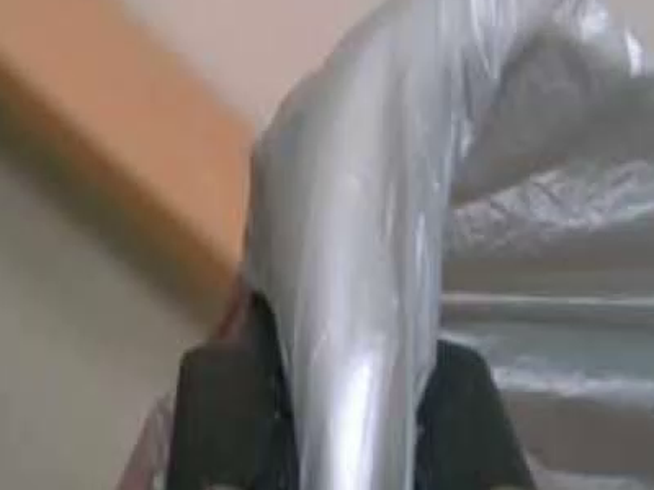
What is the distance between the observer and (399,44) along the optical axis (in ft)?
0.393

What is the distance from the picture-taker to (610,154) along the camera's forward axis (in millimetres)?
140

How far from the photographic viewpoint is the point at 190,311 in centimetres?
33.0

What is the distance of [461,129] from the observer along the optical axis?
0.415 ft

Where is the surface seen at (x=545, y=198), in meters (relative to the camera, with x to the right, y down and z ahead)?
(0.037, -0.006, 0.143)

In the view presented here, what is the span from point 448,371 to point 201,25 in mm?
554

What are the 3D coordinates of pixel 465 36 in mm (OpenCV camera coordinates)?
(20, -23, 122)

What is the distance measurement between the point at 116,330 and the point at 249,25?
35.4 centimetres

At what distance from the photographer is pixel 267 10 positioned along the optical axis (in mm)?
646

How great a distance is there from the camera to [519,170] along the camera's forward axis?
140 mm

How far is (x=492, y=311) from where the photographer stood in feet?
0.499

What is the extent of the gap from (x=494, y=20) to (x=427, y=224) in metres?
0.027

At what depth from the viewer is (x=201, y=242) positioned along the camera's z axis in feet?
0.984

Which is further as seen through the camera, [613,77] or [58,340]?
[58,340]

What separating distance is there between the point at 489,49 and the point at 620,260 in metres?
0.045

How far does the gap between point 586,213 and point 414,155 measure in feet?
0.143

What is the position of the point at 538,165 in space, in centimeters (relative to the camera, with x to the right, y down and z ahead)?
(3.5, -1.0, 14.0)

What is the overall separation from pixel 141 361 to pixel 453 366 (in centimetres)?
23.8

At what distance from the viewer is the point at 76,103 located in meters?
0.304
